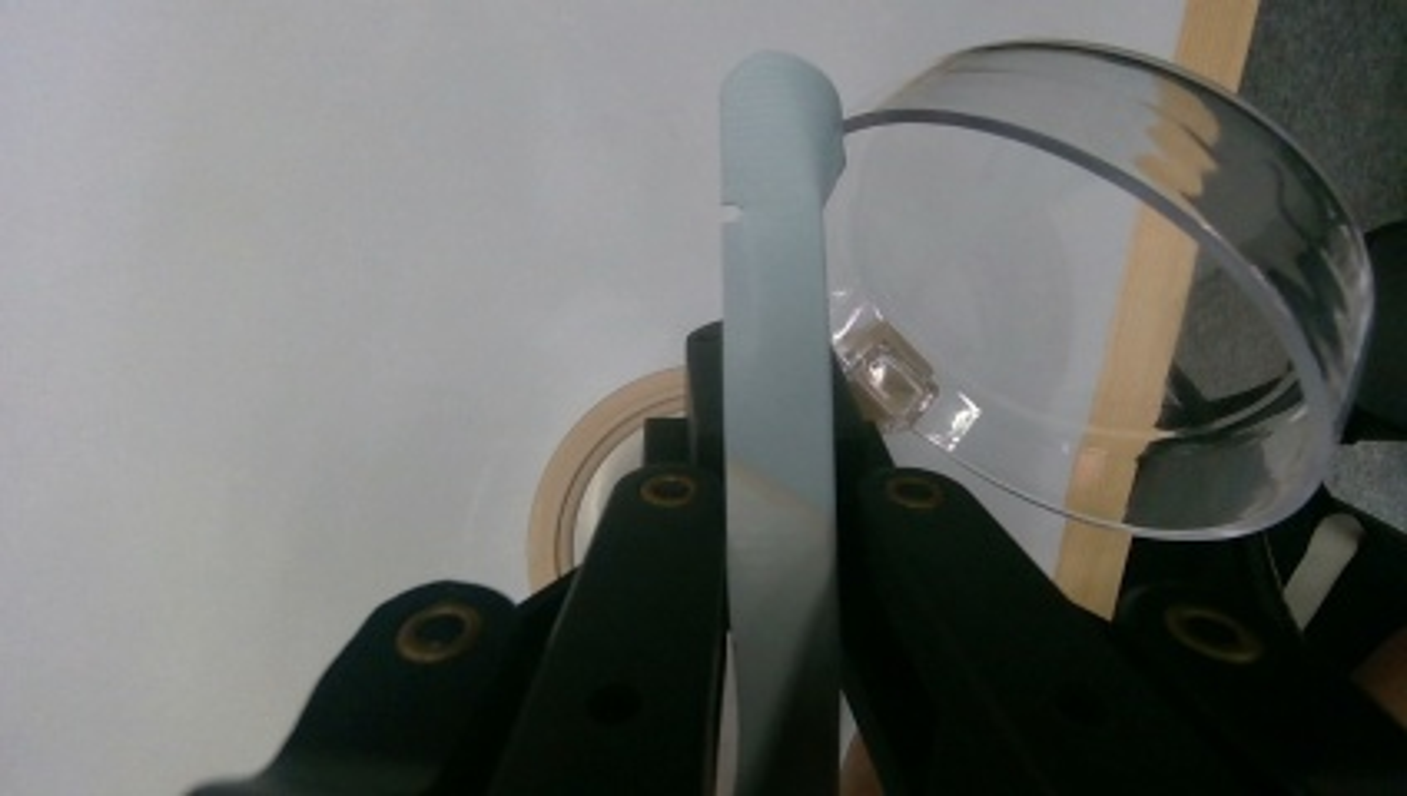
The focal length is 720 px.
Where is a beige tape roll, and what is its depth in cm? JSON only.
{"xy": [652, 396], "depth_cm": 15.4}
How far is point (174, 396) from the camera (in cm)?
24.1
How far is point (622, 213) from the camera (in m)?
0.250
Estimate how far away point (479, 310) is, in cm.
24.7
